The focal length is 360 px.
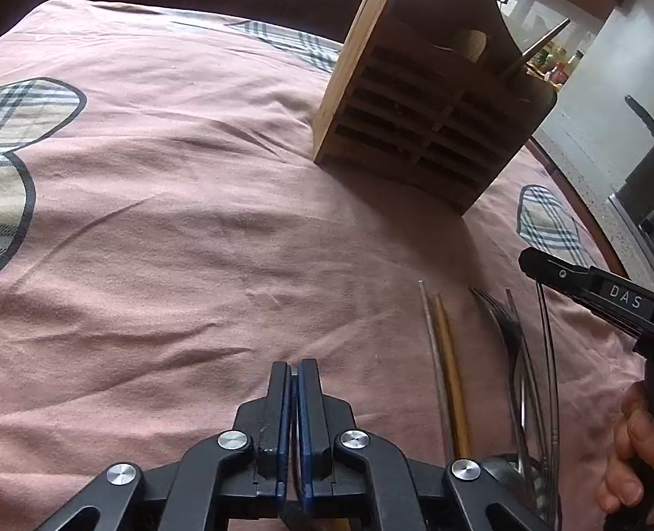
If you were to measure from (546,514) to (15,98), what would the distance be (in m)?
0.450

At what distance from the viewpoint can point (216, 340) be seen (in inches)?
5.42

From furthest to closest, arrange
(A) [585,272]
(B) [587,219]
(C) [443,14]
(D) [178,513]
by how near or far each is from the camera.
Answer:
(B) [587,219]
(C) [443,14]
(A) [585,272]
(D) [178,513]

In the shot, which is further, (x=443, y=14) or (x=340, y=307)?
(x=443, y=14)

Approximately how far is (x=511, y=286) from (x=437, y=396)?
0.140 m

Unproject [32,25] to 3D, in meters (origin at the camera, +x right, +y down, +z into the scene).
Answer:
(-0.329, -0.290, 0.238)

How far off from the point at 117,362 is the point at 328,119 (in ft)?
0.658

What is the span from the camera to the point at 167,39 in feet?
0.972

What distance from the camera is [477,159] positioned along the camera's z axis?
25.3 centimetres

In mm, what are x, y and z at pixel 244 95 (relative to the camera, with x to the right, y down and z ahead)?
(-65, -140, 268)

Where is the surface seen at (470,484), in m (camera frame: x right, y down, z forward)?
(0.032, 0.046, 0.063)

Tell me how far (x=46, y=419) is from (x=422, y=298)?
7.72 inches

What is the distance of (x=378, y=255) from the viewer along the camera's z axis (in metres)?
0.214

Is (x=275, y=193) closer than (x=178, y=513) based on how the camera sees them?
No

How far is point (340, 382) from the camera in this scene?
0.152 m

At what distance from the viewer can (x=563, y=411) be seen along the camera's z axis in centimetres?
20.1

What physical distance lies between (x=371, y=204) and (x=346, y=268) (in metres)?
0.067

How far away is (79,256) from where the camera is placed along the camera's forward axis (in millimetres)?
130

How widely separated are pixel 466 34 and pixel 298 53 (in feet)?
0.798

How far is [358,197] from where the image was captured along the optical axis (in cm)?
24.2

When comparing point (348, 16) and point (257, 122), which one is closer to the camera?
point (257, 122)

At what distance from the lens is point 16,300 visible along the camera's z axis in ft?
0.343

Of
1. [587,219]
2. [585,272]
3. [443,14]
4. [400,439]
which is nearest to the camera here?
[400,439]
